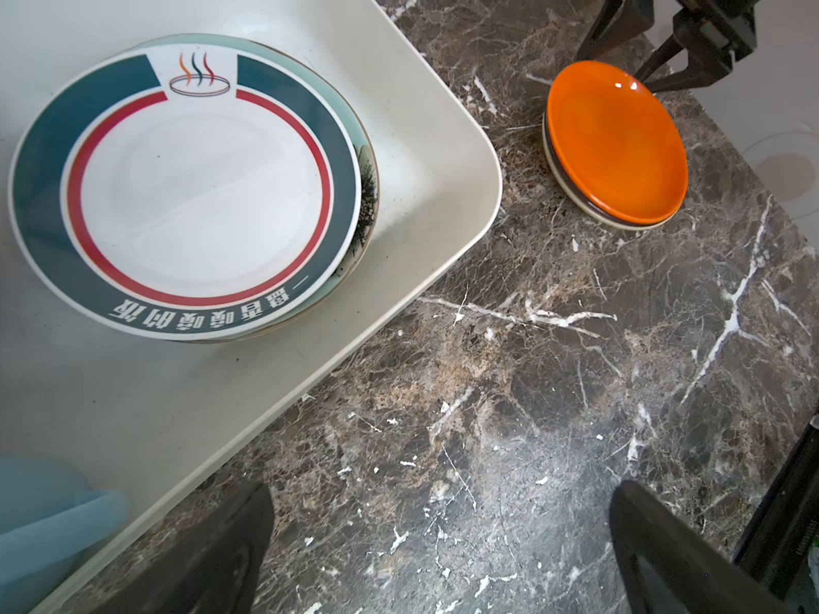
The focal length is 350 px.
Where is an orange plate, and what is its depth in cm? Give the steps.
Pixel: (616, 139)
Edge pixels: (559, 75), (676, 211)
Size in pixels = sqrt((676 - 559)^2 + (211 - 75)^2) = 179 px
Physical size ≈ 15.5 cm
Depth = focal length * physical size / size in pixels = 350 * 15.5 / 179 = 30.3 cm
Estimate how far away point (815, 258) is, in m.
0.37
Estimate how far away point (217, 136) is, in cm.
22.5
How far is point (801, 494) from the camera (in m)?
0.30
